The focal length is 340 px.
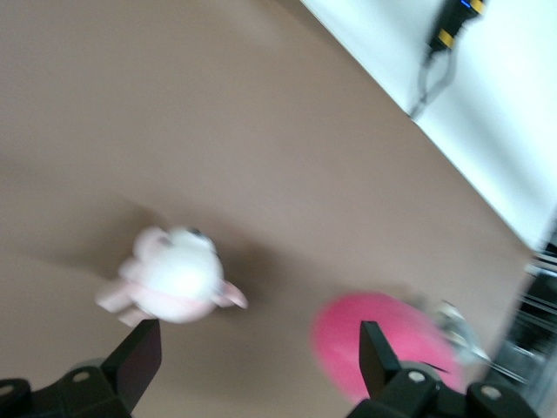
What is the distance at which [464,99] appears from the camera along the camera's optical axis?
0.769 metres

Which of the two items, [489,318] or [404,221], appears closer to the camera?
[404,221]

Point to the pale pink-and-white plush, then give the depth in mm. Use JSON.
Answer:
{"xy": [175, 279], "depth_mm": 373}

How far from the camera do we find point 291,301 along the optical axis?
0.658 metres

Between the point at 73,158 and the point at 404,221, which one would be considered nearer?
the point at 73,158

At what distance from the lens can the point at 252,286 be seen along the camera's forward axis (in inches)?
24.01

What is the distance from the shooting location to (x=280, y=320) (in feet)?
2.151

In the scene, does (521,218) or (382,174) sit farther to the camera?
(521,218)

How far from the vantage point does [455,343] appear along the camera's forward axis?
27.34 inches

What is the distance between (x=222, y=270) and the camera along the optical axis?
574 millimetres

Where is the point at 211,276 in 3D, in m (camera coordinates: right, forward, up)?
(-0.083, 0.397, -0.075)

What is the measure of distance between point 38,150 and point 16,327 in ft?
0.785

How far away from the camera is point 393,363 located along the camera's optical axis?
0.116 metres

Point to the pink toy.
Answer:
(412, 333)

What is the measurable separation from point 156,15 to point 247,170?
0.252 metres

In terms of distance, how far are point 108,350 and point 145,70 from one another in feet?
1.367

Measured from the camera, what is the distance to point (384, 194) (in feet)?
2.365

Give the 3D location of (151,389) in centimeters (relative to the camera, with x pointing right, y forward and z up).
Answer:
(-21.5, 55.6, -29.4)

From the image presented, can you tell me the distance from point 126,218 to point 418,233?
2.080ft
